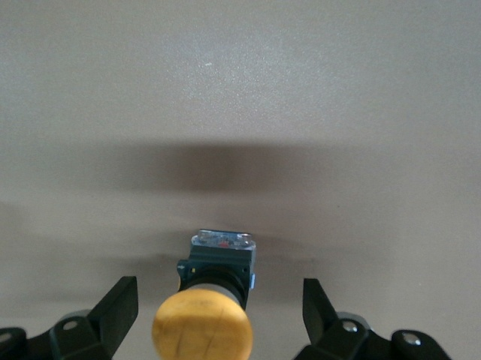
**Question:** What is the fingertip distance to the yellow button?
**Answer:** 6 centimeters in a straight line.

